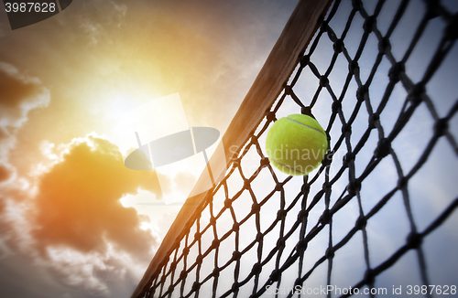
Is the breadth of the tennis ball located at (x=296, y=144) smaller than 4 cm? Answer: nope
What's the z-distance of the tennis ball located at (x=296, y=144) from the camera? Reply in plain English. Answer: From the lens, the tennis ball located at (x=296, y=144) is about 280 mm away.
